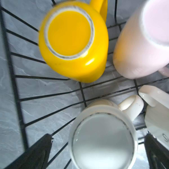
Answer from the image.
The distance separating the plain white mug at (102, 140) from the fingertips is 1 cm.
